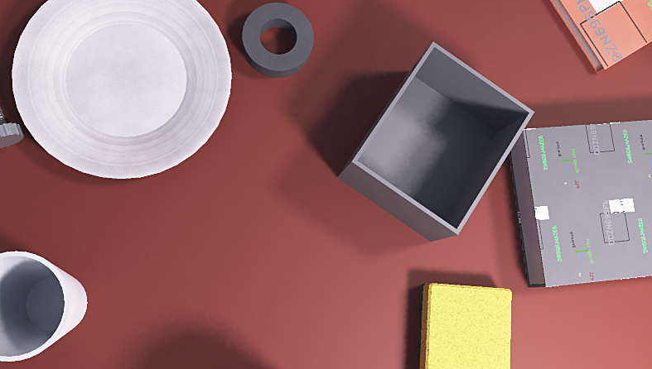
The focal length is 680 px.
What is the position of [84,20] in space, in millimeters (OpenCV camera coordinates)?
(-202, -138, 568)

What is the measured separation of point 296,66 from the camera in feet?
1.892

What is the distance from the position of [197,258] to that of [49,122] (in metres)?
0.162

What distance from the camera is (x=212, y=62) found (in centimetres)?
57.2

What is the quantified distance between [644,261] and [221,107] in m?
0.377

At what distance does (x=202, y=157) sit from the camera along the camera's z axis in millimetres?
572

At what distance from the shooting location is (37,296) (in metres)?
0.533

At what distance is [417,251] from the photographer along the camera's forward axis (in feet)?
1.921

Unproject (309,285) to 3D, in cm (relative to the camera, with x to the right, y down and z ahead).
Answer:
(-1.4, 8.5, 56.8)

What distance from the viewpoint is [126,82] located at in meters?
0.570

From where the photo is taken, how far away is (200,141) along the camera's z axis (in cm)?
55.6

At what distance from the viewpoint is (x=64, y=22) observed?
0.562 meters

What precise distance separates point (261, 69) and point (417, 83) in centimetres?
13.9

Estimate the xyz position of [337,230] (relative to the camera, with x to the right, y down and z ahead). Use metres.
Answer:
(0.010, 0.039, 0.579)

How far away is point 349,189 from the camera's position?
23.06 inches

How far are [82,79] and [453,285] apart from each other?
1.153ft
